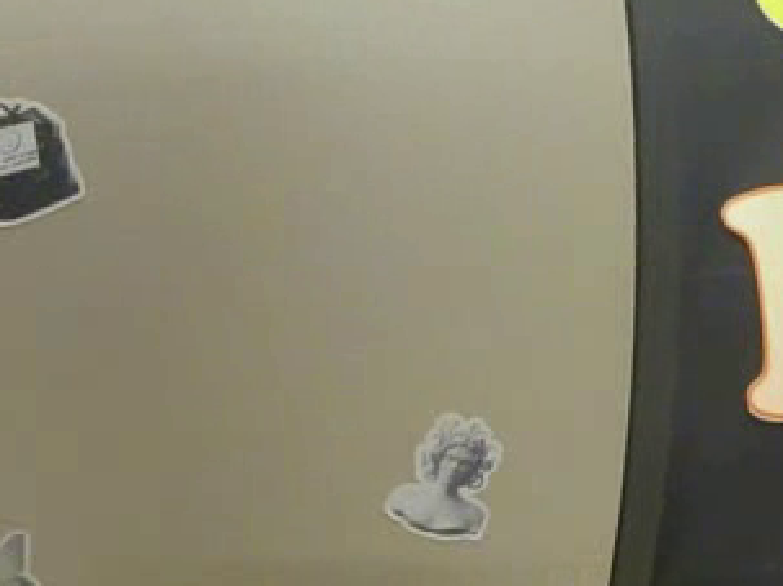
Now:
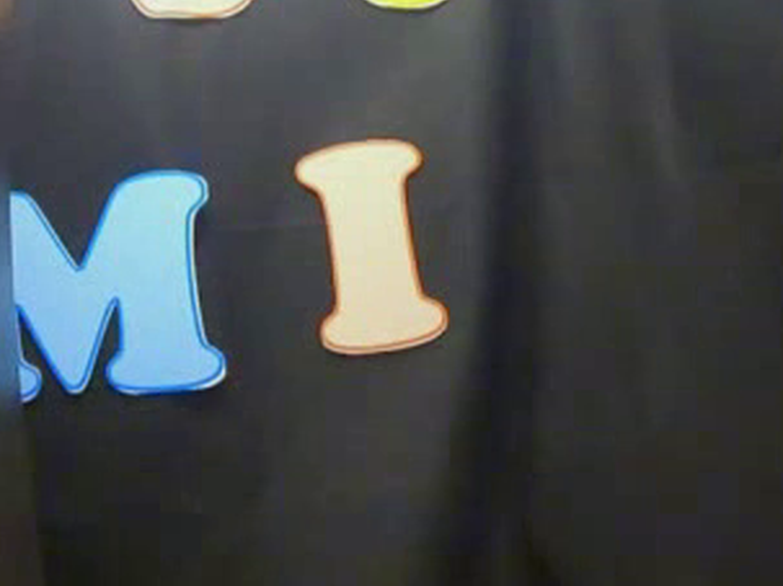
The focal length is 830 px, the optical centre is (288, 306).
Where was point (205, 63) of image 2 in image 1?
hidden
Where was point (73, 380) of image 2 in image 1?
hidden
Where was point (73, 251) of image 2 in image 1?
hidden
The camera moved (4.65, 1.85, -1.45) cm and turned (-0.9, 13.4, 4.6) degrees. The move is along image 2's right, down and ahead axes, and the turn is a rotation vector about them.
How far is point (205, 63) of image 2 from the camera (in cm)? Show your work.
Same point in image 1: hidden, so can't triangulate
Depth by eye ≈ 113.8 cm
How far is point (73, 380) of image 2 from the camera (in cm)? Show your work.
Same point in image 1: hidden, so can't triangulate
Depth by eye ≈ 103.0 cm
